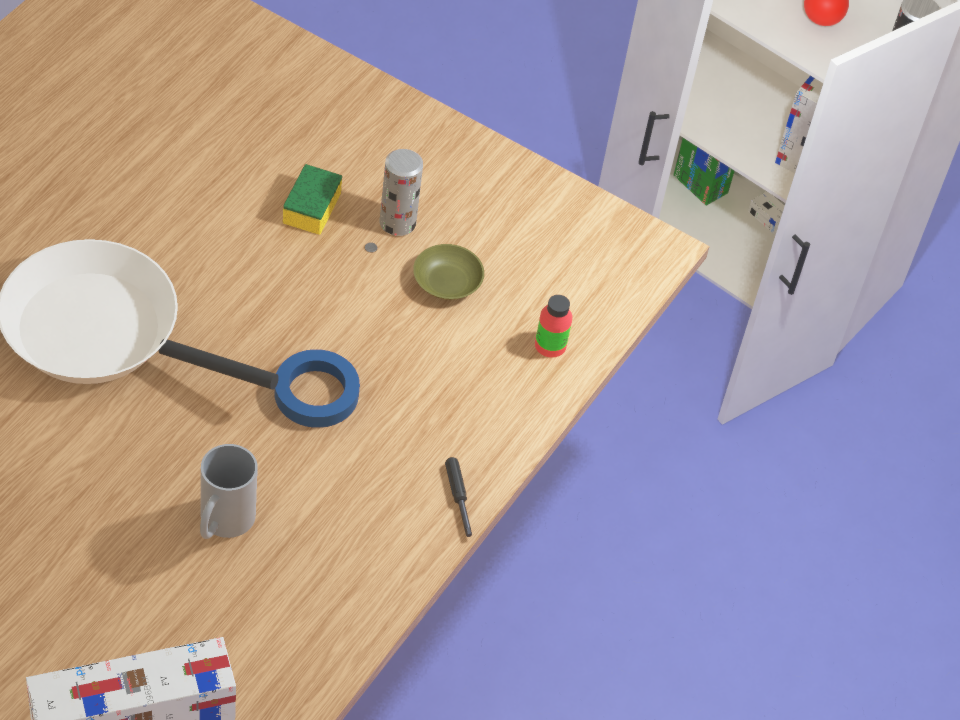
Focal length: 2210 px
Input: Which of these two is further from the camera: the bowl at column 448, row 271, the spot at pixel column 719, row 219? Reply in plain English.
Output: Between the bowl at column 448, row 271 and the spot at pixel column 719, row 219, the more distant from the lens is the spot at pixel column 719, row 219.
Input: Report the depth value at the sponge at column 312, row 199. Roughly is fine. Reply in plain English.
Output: The image puts the sponge at column 312, row 199 at a depth of 314cm.
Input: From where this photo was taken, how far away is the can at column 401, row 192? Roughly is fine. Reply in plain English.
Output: From the viewpoint of this photo, the can at column 401, row 192 is 309cm away.
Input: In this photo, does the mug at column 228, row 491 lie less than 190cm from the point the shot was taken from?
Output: no
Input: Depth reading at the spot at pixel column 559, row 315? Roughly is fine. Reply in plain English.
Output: In this image, the depth of the spot at pixel column 559, row 315 is roughly 300cm.
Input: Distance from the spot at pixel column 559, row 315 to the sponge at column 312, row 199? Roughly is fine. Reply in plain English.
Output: The Euclidean distance from the sponge at column 312, row 199 to the spot at pixel column 559, row 315 measures 41cm.
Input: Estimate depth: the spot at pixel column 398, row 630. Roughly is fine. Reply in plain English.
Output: The spot at pixel column 398, row 630 is at a depth of 277cm.
